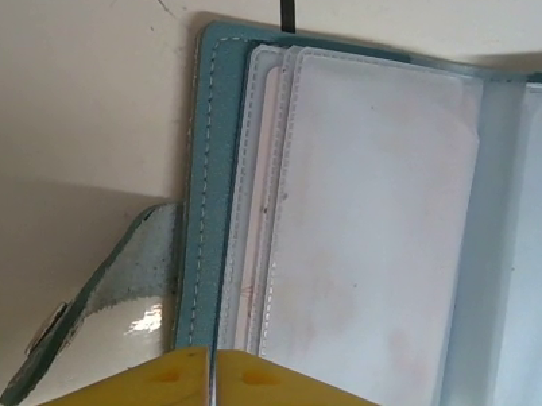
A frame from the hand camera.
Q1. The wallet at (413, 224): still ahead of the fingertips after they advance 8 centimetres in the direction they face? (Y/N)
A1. N

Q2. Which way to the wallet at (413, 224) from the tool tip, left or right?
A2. Right for the wallet at (413, 224).

